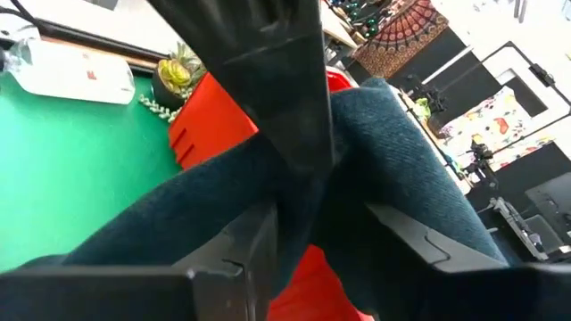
the spot at (411,267) distance from viewpoint (centimetres) ... 6.4
the spot at (484,93) camera range (centimetres) ... 269.3
the spot at (525,99) distance to camera (centimetres) ... 255.6
